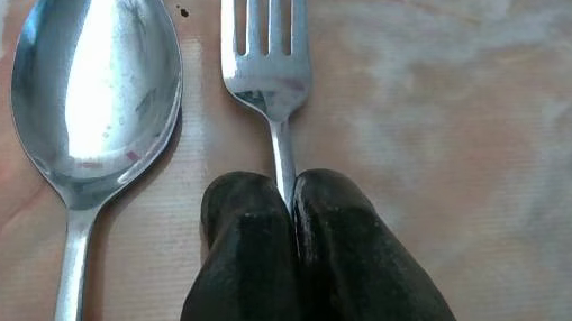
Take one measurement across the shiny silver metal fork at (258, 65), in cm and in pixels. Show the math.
Real span ~ 2.6 cm
Opposite edges: (221, 65), (310, 65)
Span in pixels = 310 - 221 = 89 px
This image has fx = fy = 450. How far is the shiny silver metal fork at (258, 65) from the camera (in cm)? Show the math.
Distance from the camera = focal length * real span / span in pixels = 450 * 2.6 / 89 = 13.1 cm
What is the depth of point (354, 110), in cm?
13.0
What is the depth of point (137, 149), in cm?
11.4
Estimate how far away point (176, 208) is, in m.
0.11
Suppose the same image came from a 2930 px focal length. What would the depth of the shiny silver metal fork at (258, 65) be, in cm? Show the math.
Distance from the camera = focal length * real span / span in pixels = 2930 * 2.6 / 89 = 85.6 cm
